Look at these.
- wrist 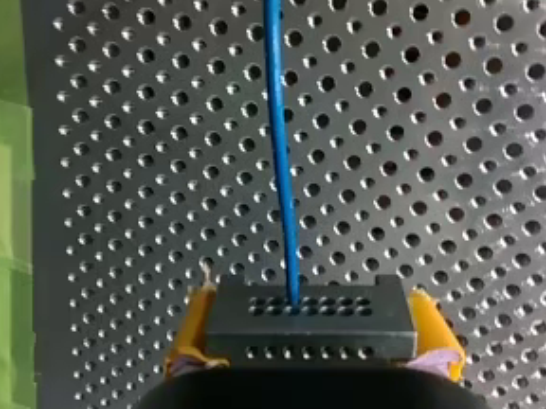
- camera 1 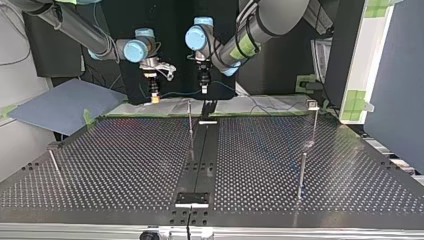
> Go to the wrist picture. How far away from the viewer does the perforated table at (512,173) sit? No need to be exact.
29 cm
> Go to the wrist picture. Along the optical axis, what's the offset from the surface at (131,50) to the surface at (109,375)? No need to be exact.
9 cm
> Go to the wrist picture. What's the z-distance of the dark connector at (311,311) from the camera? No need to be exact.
11 cm
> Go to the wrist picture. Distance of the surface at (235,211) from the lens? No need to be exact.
34 cm
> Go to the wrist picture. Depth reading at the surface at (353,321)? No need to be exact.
10 cm
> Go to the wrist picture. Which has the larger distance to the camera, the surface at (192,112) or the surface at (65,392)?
the surface at (65,392)
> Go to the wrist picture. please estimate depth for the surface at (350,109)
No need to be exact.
30 cm
